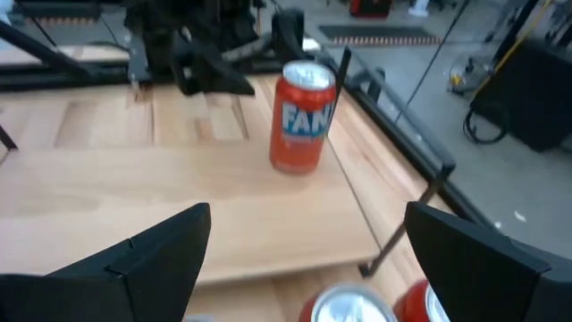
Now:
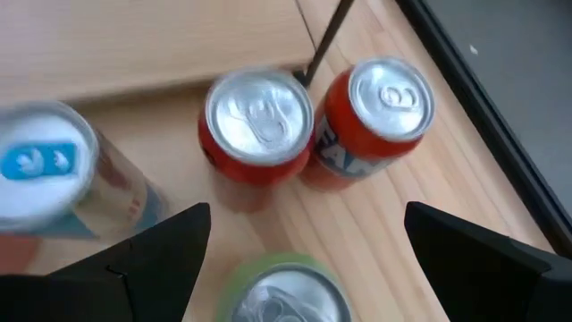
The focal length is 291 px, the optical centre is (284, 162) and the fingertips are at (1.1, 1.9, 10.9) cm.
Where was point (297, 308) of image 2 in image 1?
out of view
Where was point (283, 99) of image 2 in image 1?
[372, 315]
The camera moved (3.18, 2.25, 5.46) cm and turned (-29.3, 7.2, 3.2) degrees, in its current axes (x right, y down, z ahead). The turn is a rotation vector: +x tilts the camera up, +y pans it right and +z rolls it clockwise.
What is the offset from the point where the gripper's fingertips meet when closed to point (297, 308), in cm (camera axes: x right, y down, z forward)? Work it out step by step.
In image 1: out of view, so can't triangulate
Depth: about 12.3 cm
Right of the camera = (x - centre x) * depth / focal length = (297 - 284) * 12.3 / 291 = 0.5 cm
Down from the camera = (y - centre y) * depth / focal length = (308 - 162) * 12.3 / 291 = 6.2 cm
Offset = (right, down, depth) - fingertips = (0.5, 6.2, 12.3) - (1.1, 1.9, 10.9) = (-0.6, 4.3, 1.4) cm
Would the fingertips close on that exact spot? no
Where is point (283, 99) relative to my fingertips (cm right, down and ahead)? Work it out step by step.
In image 1: (372, 315)
Lens distortion: small
Without the rotation = (372, 315) rotated by (29.3, -7.2, -3.2) degrees = (329, 149)
Disparity in y = 149 - 99 = 50 px
Pixels from centre = 149 - 162 = -13 px
Depth = (focal length * move down - pixels from centre * move ahead) / disparity = (291 * 2.25 - (-13) * 5.46) / 50 = (654.75 - (-70.98)) / 50 = 725.73 / 50 = 14.5 cm
Right of the camera = (x - centre x) * depth / focal length = (283 - 284) * 14.5 / 291 = 0.0 cm
Down from the camera = (y - centre y) * depth / focal length = (99 - 162) * 14.5 / 291 = -3.1 cm
Offset = (right, down, depth) - fingertips = (0.0, -3.1, 14.5) - (1.1, 1.9, 10.9) = (-1.1, -5.0, 3.6) cm
Would the fingertips close on that exact spot? no
